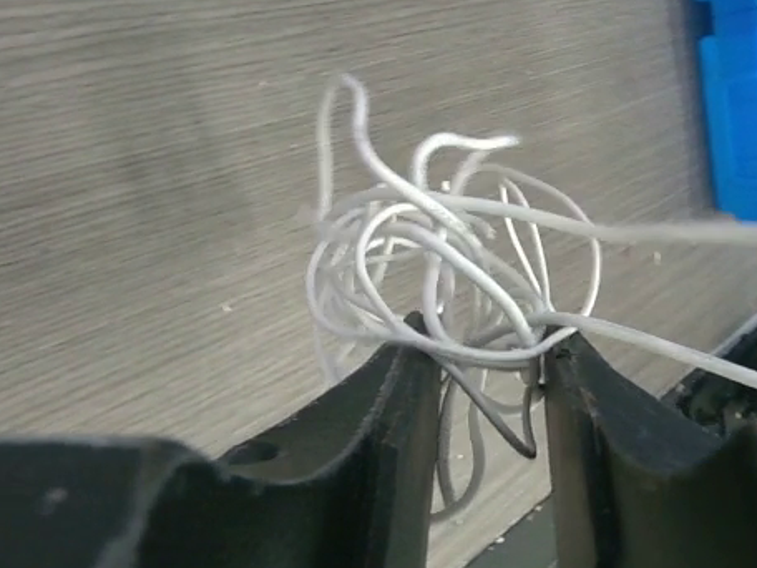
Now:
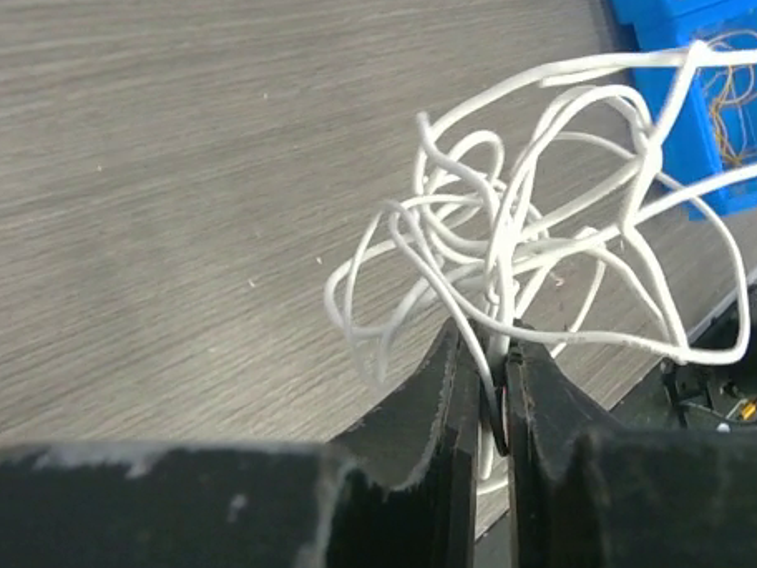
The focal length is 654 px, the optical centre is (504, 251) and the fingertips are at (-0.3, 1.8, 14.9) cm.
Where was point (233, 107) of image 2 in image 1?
[218, 97]
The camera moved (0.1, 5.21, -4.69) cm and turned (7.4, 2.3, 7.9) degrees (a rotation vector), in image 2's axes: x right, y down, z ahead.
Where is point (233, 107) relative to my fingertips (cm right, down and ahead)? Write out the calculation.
In image 1: (218, 97)
Lens distortion: small
With the camera's turn undone = (218, 97) rotated by (-7.4, -2.3, -7.9) degrees = (179, 224)
Shift in y = 224 - 107 = 117 px
Pixels from centre = 224 - 251 = -27 px
Depth = (focal length × move down - pixels from centre × move ahead) / shift = (654 × 5.21 - (-27) × (-4.69)) / 117 = (3407.34 - 126.63) / 117 = 3280.71 / 117 = 28.0 cm
Right of the camera = (x - centre x) × depth / focal length = (233 - 504) × 28.0 / 654 = -11.6 cm
Down from the camera = (y - centre y) × depth / focal length = (107 - 251) × 28.0 / 654 = -6.2 cm
Offset = (right, down, depth) - fingertips = (-11.6, -6.2, 28.0) - (-0.3, 1.8, 14.9) = (-11.3, -8.0, 13.1) cm
Would the fingertips close on that exact spot? no
